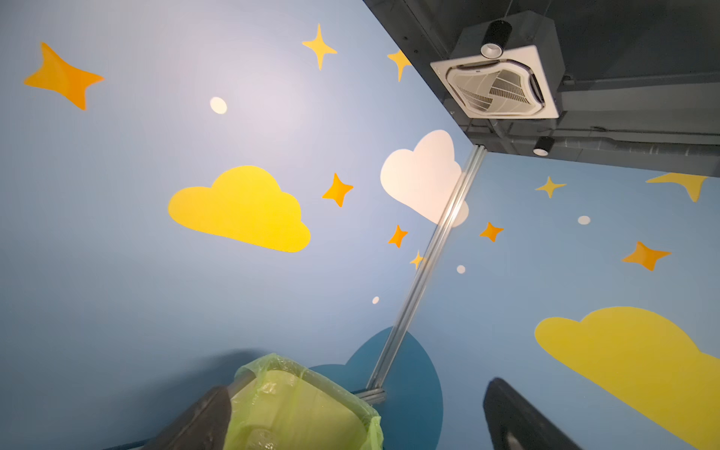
1. Guess how far the bin at [296, 398] is from the lens. Give it in centimeters. Answer in JSON.
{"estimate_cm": 47.0}
2. Determine whether the point at [359, 315] is positioned at a distance of less than 50 cm from the camera. Answer in JSON.
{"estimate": false}
3. Compute the depth of the point at [291, 143] in camera coordinates. Give it in centimeters. Answer in JSON.
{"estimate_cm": 43.2}
4. Does the point at [534, 321] or the point at [272, 408] sit farther from the camera? Answer in JSON.
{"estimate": "point at [534, 321]"}
